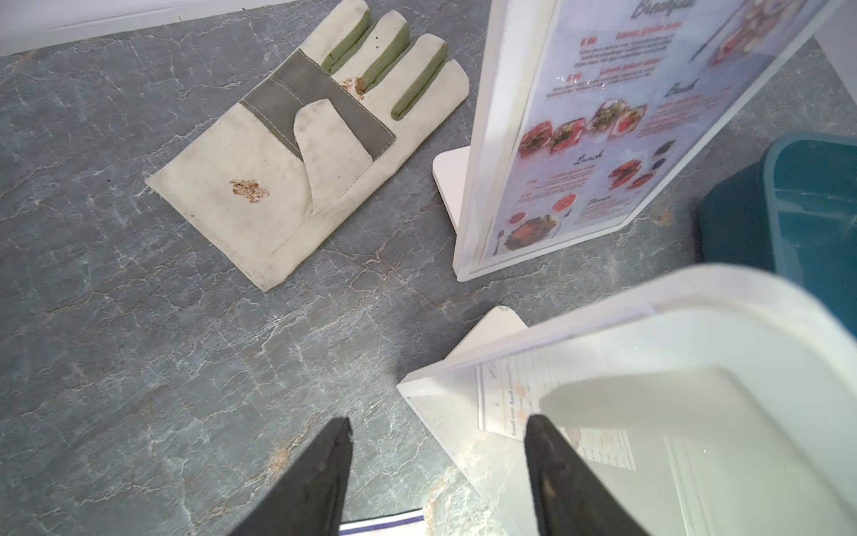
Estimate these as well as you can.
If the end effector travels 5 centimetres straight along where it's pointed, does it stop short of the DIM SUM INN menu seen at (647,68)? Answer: Yes.
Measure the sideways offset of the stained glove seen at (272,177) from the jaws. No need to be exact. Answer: Left by 13 centimetres.
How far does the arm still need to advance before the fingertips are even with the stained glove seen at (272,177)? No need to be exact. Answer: 19 centimetres.
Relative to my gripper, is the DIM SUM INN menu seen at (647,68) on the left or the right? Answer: Right.
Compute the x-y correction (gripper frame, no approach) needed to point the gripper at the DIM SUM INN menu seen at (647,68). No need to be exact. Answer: Right by 9 centimetres; up by 10 centimetres.
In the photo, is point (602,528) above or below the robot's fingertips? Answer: Below.
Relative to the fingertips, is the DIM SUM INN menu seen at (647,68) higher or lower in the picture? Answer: Higher.
